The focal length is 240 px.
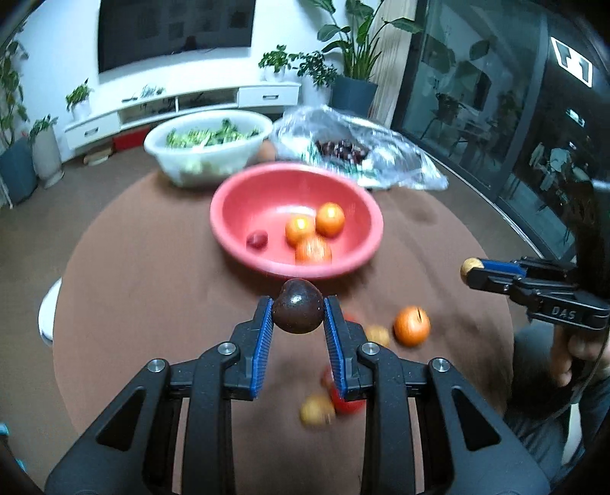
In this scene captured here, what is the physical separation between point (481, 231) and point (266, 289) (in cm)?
180.4

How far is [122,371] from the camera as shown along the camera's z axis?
16.3 centimetres

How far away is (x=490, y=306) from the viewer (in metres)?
0.271

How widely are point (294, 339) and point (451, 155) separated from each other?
9.338 ft

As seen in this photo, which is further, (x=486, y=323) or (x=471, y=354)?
(x=486, y=323)

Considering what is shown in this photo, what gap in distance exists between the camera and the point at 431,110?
219.0 cm

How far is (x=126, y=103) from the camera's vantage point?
4.215 ft

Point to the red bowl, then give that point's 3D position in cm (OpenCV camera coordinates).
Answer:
[244, 190], at (-7.7, -7.8, 32.0)

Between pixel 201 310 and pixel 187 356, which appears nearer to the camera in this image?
pixel 187 356

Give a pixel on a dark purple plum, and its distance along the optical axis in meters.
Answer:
(298,306), 0.112 meters

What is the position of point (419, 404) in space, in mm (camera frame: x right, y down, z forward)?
(43, 57, 62)

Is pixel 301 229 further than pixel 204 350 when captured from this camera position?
Yes

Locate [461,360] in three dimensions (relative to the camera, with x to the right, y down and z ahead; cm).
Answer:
(19.7, 13.9, 21.1)

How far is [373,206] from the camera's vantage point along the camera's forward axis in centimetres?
30.1

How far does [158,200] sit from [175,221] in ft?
0.272

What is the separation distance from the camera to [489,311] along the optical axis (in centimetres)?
26.5

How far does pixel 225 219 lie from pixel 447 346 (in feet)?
1.015

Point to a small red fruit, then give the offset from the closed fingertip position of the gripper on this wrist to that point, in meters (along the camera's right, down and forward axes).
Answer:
(257,239), offset (-0.052, -0.042, 0.164)

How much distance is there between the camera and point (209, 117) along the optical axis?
47.2 centimetres

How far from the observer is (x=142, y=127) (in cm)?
157.0
